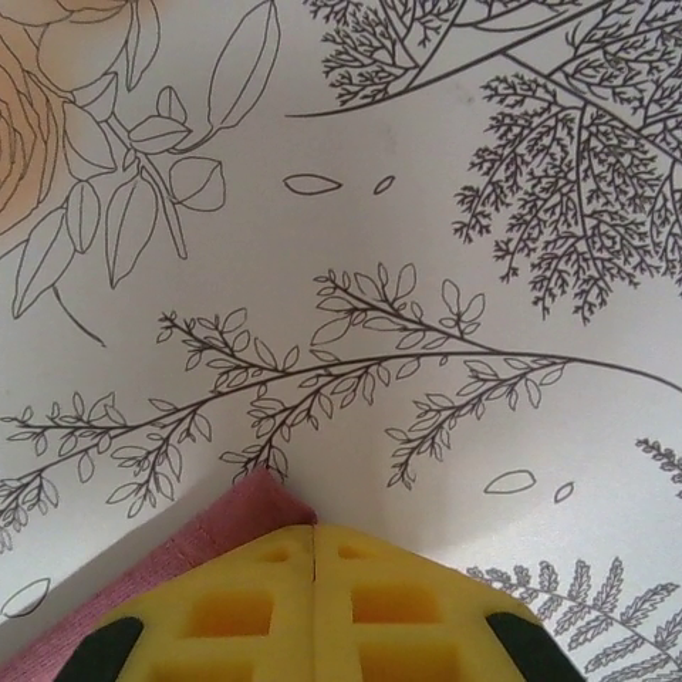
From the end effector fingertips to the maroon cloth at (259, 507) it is 1 cm.
